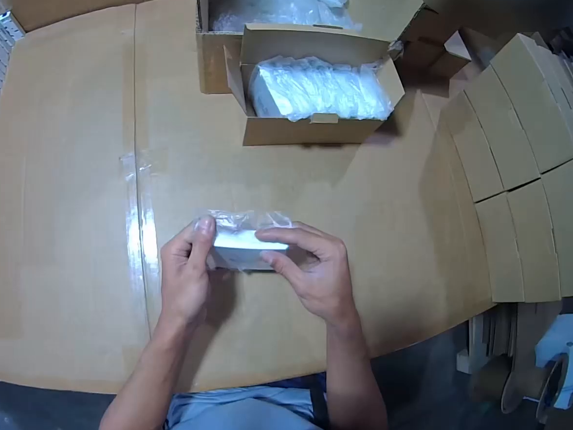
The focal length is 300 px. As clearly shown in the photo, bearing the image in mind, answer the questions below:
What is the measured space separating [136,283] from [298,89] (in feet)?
1.198

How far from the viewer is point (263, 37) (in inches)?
13.16

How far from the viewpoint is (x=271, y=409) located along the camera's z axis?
35.1cm

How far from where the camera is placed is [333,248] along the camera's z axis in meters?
0.315

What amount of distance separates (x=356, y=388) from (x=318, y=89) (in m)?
0.408

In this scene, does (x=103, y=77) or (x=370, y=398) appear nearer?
(x=370, y=398)

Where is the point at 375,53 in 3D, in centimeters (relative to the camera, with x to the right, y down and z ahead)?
(14.9, -23.7, 39.4)

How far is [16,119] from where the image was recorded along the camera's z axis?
37.3 centimetres

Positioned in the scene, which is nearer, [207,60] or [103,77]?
[207,60]

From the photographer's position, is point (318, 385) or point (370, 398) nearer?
point (370, 398)

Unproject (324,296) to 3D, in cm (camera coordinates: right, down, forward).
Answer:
(4.4, 8.7, 31.6)

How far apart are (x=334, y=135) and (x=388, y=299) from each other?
0.288m

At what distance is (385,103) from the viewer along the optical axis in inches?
16.04

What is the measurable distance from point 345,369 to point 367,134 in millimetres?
387

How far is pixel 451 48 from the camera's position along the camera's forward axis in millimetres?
518

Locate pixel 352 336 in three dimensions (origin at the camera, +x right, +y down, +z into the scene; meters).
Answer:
(0.085, 0.141, 0.332)

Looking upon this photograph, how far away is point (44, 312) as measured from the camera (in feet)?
1.121

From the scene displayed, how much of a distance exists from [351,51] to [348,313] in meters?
0.351

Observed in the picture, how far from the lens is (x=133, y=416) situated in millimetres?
281

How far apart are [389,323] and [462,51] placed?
0.603 m

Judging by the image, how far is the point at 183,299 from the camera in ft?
0.933
